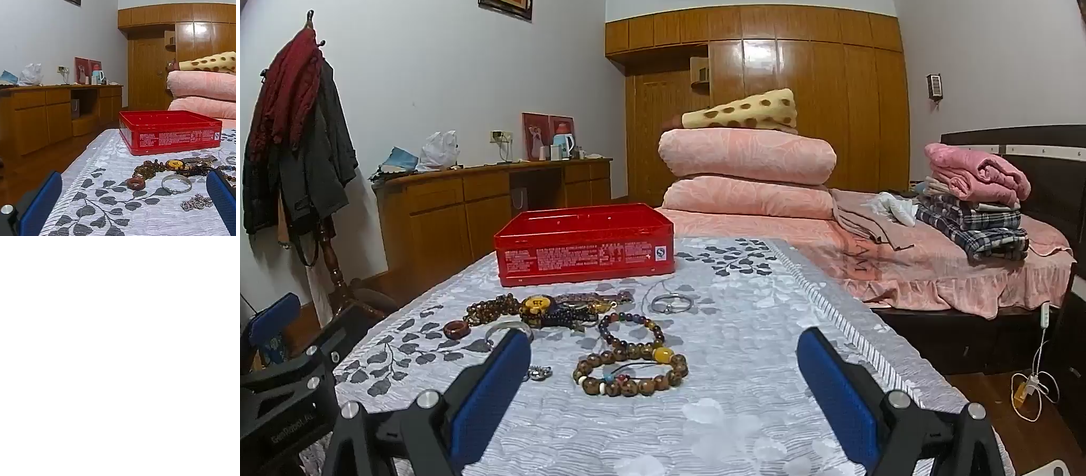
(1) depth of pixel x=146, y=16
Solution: 11.2 ft.
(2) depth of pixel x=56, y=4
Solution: 6.8 ft.
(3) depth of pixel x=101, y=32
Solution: 10.4 ft.
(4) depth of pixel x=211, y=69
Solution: 3.5 ft.
